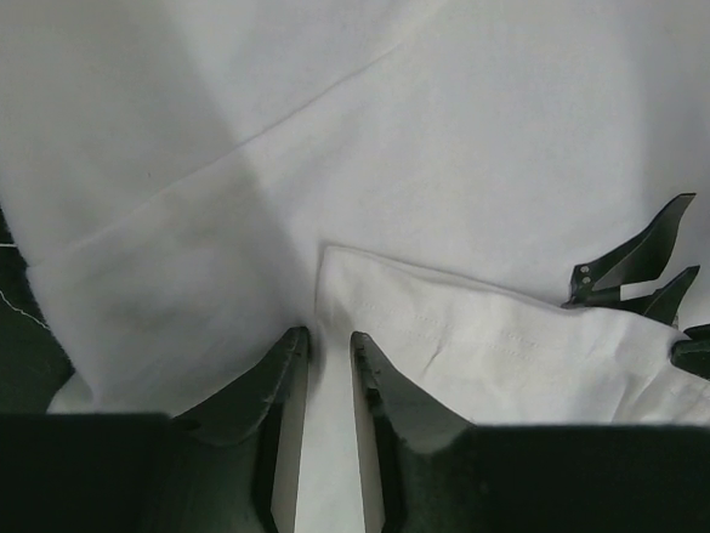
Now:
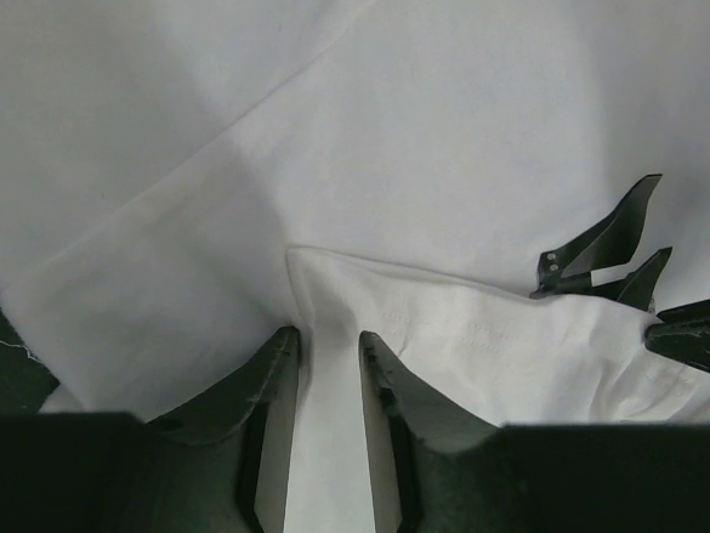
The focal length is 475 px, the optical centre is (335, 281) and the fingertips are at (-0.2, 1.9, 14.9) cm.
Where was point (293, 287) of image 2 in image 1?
[318, 285]
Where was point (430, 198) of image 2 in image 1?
[473, 206]
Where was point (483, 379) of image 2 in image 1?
[510, 386]
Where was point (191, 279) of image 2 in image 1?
[222, 271]
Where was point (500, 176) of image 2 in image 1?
[543, 188]
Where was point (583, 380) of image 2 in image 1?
[606, 393]
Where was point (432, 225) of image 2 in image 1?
[474, 232]
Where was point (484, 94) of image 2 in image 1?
[534, 106]
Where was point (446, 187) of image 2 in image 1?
[489, 196]
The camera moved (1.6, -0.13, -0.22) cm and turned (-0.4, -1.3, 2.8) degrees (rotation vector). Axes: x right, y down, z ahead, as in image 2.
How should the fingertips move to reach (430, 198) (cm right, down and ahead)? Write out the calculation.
In image 1: (473, 206)
Lens distortion: small
Corrected for the turn = (473, 206) rotated by (0.4, 1.3, -2.8) degrees = (481, 195)
Parallax in x = 481 - 430 = 51 px
Pixels from centre = 481 - 335 = 146 px
Depth = (focal length × move right - pixels from centre × move ahead) / parallax = (475 × 1.6 - 146 × (-0.22)) / 51 = (760 - (-32.12)) / 51 = 792.12 / 51 = 15.5 cm
Right of the camera = (x - centre x) × depth / focal length = (430 - 335) × 15.5 / 475 = 3.1 cm
Down from the camera = (y - centre y) × depth / focal length = (198 - 281) × 15.5 / 475 = -2.7 cm
From the fingertips = (right, down, depth) - fingertips = (3.1, -2.7, 15.5) - (-0.2, 1.9, 14.9) = (3.3, -4.6, 0.6) cm
Between the fingers? no
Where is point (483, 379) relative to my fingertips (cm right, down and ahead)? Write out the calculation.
In image 1: (510, 386)
Lens distortion: small
Corrected for the turn = (510, 386) rotated by (0.4, 1.3, -2.8) degrees = (527, 374)
Parallax in x = 527 - 483 = 44 px
Pixels from centre = 527 - 335 = 192 px
Depth = (focal length × move right - pixels from centre × move ahead) / parallax = (475 × 1.6 - 192 × (-0.22)) / 44 = (760 - (-42.24)) / 44 = 802.24 / 44 = 18.2 cm
Right of the camera = (x - centre x) × depth / focal length = (483 - 335) × 18.2 / 475 = 5.7 cm
Down from the camera = (y - centre y) × depth / focal length = (379 - 281) × 18.2 / 475 = 3.8 cm
From the fingertips = (right, down, depth) - fingertips = (5.7, 3.8, 18.2) - (-0.2, 1.9, 14.9) = (5.9, 1.9, 3.3) cm
Between the fingers? no
